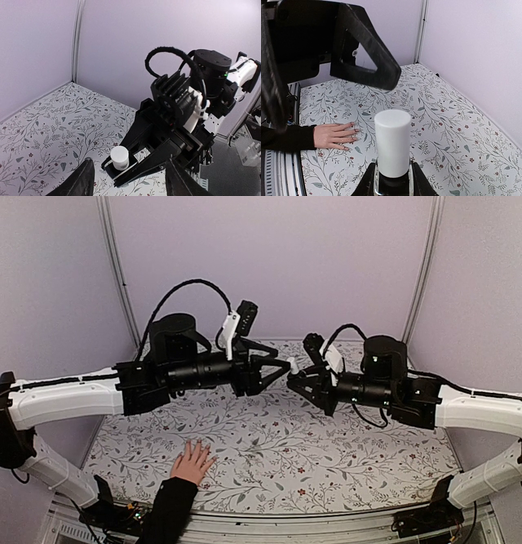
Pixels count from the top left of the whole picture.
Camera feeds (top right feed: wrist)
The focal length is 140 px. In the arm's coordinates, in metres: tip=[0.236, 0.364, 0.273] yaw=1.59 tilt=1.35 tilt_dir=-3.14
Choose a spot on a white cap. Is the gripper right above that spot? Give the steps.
White cap: pixel (392, 141)
Where the gripper would land: (393, 168)
Gap right in the picture ≈ -0.003 m
Gap up in the picture ≈ -0.010 m (measured parallel to the ground, though from here the point appears above the landing spot)
Picture right, in the arm's axes = (cos(yaw), sin(yaw)) = (cos(1.59), sin(1.59)) = (-0.019, 1.000)
Picture up, in the arm's axes = (-sin(yaw), cos(yaw)) = (-1.000, -0.019)
Move = gap right × picture right + gap up × picture up = -0.003 × (-0.019, 1.000) + (-0.010) × (-1.000, -0.019) = (0.010, -0.003) m
Goal = tip + move = (0.236, 0.364) + (0.010, -0.003) = (0.246, 0.361) m
Distance to move = √(0.010² + (-0.003)²) = 0.010 m
Lined up (within 0.02 m)? 0.010 < 0.02, so yes
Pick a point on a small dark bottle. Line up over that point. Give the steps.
Small dark bottle: pixel (391, 189)
Where the gripper would land: (393, 168)
Gap right in the picture ≈ -0.002 m
Gap up in the picture ≈ -0.022 m
Picture right, in the arm's axes = (cos(yaw), sin(yaw)) = (cos(1.59), sin(1.59)) = (-0.019, 1.000)
Picture up, in the arm's axes = (-sin(yaw), cos(yaw)) = (-1.000, -0.019)
Move = gap right × picture right + gap up × picture up = -0.002 × (-0.019, 1.000) + (-0.022) × (-1.000, -0.019) = (0.022, -0.002) m
Goal = tip + move = (0.236, 0.364) + (0.022, -0.002) = (0.258, 0.362) m
Distance to move = √(0.022² + (-0.002)²) = 0.022 m
Lined up before moving (within 0.02 m)? 0.022 ≥ 0.02, so no
